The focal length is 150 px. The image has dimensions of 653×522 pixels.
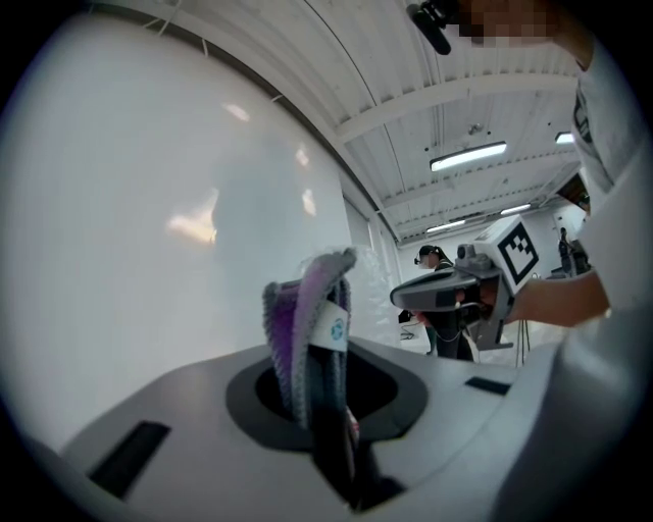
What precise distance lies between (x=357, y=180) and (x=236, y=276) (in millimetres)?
2236

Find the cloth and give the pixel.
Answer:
(304,331)

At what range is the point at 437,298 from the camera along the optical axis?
14.9 cm

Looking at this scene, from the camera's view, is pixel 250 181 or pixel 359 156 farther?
pixel 359 156

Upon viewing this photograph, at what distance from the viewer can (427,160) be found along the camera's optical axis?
1.88 m

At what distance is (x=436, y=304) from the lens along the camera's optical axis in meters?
0.15

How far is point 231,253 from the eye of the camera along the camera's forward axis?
1.557 ft

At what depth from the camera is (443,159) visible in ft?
4.79

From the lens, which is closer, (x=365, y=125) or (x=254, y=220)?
(x=254, y=220)

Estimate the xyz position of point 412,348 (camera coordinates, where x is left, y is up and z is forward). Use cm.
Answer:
(-57.2, -59.1, 87.1)

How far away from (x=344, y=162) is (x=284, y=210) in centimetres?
149.2

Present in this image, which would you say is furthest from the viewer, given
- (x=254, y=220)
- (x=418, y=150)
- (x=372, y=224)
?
(x=372, y=224)

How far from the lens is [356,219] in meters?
2.49

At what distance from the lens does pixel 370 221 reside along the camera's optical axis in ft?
10.07

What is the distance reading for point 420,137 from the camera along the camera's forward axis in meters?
1.47

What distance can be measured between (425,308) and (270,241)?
2.015 ft

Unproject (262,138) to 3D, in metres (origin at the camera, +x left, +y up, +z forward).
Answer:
(0.373, 0.710, 0.715)

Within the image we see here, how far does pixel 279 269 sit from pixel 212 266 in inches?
10.72
